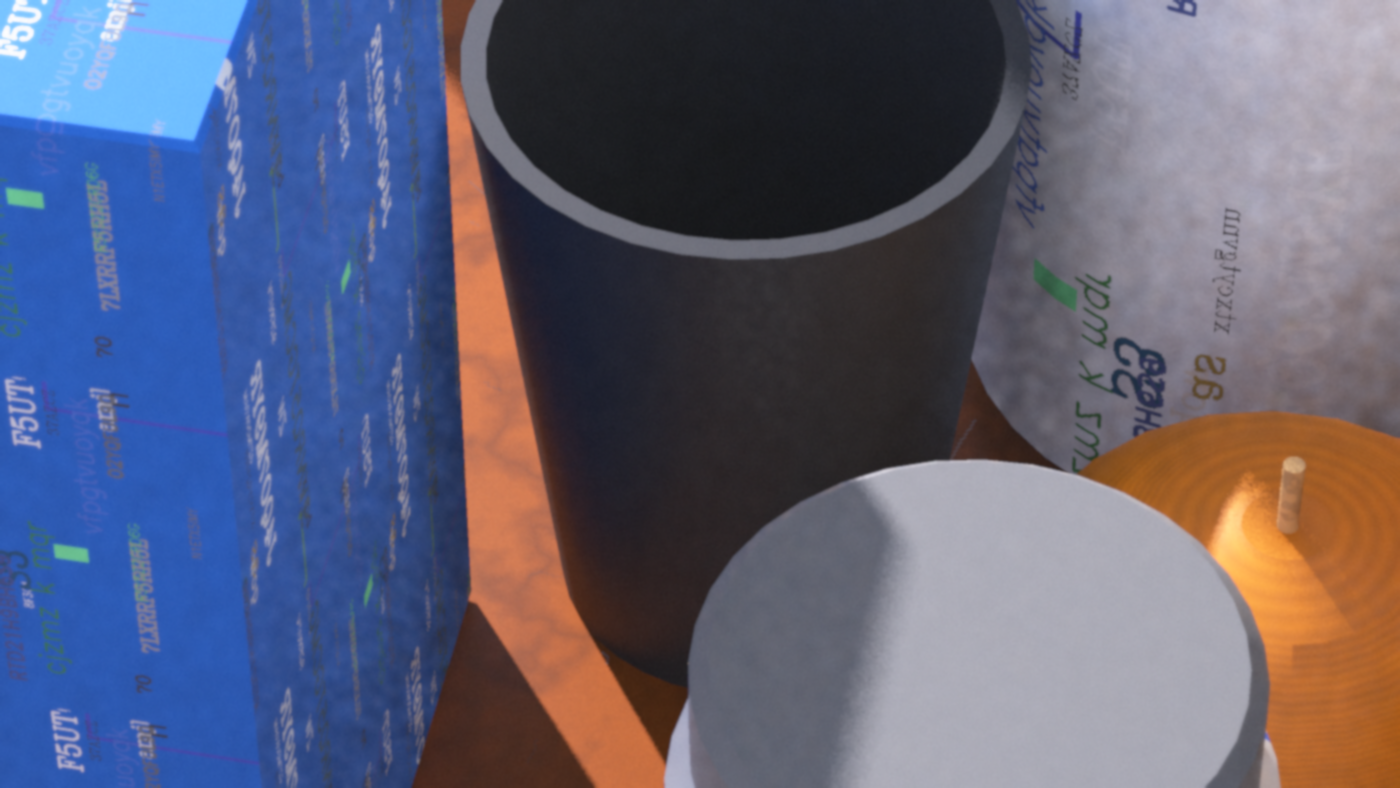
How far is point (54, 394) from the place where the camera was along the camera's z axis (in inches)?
21.90

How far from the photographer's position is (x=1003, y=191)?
2.130 ft

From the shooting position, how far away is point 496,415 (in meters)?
0.730

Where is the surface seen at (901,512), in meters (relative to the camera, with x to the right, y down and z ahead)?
(0.020, 0.012, 0.556)

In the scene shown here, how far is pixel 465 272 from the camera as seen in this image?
2.456ft

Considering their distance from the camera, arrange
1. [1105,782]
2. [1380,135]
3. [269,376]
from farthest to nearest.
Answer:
[1380,135] → [269,376] → [1105,782]

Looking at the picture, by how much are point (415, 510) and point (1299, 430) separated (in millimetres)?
107

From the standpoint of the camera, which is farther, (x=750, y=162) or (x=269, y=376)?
(x=750, y=162)

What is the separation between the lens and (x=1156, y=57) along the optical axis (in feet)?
2.145

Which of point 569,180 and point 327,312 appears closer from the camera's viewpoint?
point 327,312

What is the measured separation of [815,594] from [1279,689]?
8.6 centimetres

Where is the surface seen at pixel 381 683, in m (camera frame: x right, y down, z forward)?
(-0.038, 0.035, 0.656)

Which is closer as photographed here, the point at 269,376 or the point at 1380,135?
the point at 269,376

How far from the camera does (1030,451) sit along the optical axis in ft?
2.379

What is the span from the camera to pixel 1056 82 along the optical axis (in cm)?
67.0

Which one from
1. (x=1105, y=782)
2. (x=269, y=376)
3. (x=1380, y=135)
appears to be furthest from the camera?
(x=1380, y=135)

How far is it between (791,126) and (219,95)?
171 mm

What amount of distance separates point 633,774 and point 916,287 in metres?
0.084

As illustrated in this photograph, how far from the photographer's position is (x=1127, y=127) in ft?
2.180

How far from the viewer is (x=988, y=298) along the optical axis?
28.07 inches

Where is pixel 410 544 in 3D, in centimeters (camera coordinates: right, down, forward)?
(-3.5, 1.8, 66.1)

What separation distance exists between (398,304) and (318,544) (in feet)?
0.124
